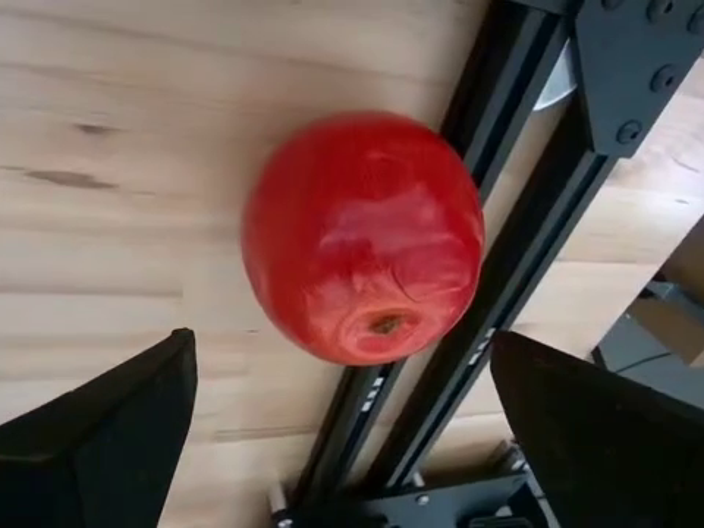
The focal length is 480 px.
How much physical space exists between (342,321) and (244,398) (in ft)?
0.457

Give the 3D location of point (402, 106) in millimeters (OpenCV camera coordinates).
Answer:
(19, -60, 183)

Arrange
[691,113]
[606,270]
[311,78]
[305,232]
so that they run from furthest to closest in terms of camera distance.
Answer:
[606,270], [691,113], [311,78], [305,232]

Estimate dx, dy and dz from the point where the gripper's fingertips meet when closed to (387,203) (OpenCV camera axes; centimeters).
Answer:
(0.9, -3.6, 1.9)

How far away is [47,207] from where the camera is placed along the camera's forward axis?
157 millimetres

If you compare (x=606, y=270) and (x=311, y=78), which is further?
(x=606, y=270)

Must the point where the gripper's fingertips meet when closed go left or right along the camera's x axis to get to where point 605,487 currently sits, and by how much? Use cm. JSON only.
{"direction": "right", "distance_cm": 3.9}

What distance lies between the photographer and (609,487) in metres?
0.077

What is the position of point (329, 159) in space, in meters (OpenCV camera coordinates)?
(-0.006, -0.028, 0.130)

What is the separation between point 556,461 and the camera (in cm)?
8.9

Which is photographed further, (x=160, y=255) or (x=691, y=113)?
(x=691, y=113)

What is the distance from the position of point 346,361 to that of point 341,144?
67 mm

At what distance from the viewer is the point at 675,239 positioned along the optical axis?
29.4 centimetres

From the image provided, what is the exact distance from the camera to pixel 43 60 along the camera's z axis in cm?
13.2

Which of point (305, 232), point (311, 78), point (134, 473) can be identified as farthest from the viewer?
point (311, 78)

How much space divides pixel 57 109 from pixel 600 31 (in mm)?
179

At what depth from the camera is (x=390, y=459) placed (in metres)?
0.326

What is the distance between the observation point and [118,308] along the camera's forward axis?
191 millimetres

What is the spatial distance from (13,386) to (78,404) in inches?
6.86

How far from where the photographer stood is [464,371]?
0.280 metres

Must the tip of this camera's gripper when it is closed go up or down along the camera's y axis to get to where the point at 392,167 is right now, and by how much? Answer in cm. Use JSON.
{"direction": "up", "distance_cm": 4.5}

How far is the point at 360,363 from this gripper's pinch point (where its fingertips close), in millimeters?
45

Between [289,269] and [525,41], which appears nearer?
[289,269]

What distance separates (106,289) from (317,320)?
101 mm

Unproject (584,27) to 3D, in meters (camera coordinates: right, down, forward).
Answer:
(0.076, -0.078, 0.164)

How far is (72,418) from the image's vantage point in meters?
0.061
